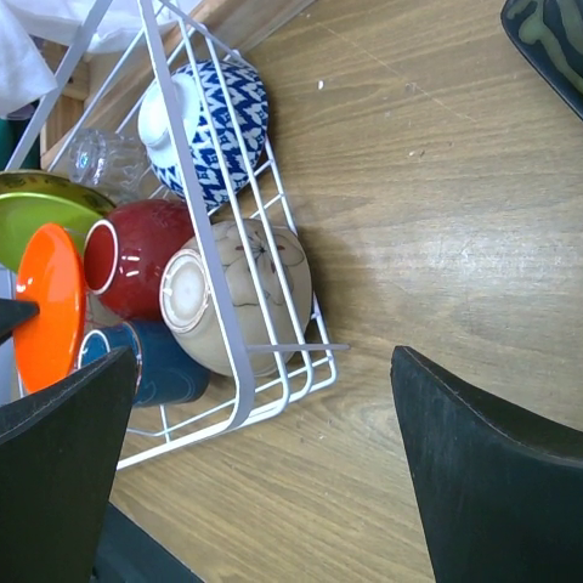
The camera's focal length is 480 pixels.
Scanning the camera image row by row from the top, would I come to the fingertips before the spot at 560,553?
yes
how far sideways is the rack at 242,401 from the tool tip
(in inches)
left 0.4
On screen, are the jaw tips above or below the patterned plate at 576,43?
below
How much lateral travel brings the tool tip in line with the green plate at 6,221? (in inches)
left 9.9
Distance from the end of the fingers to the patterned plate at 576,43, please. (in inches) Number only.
7.8
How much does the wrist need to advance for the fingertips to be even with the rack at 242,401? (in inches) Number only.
0.7
